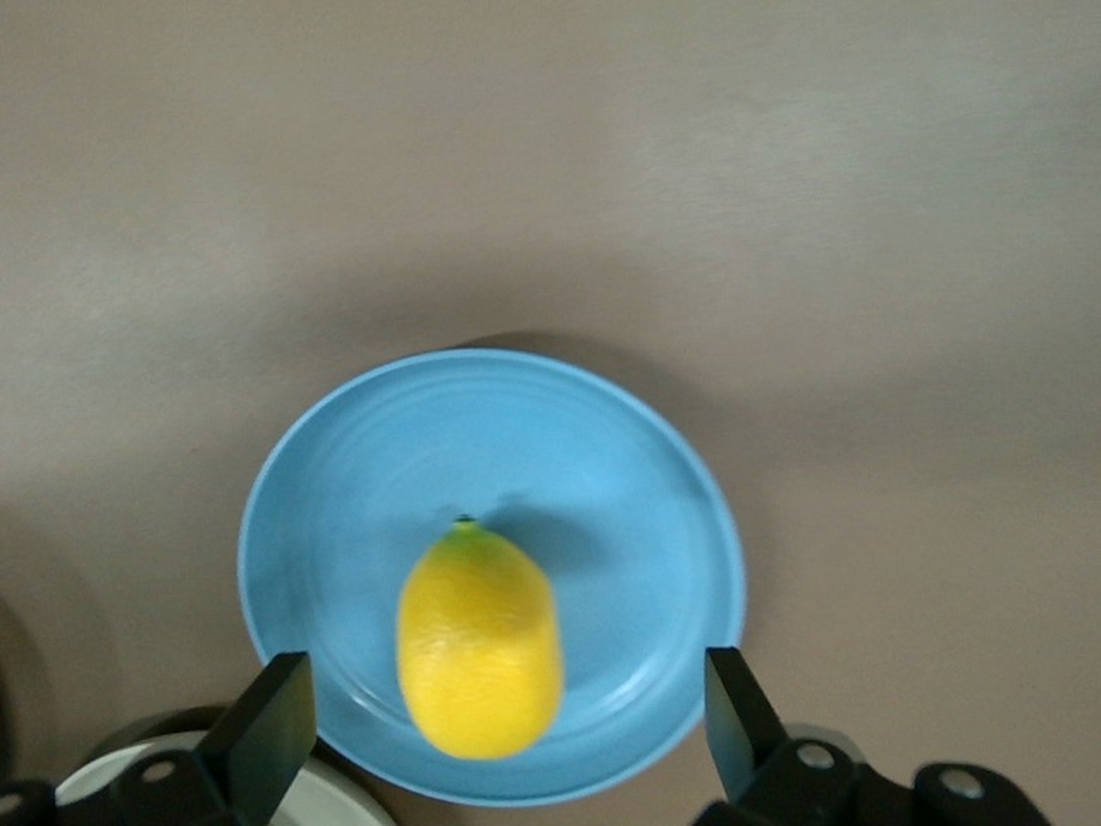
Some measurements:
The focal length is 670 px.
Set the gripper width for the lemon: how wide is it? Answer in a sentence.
The width across the lemon works out to 0.057 m.
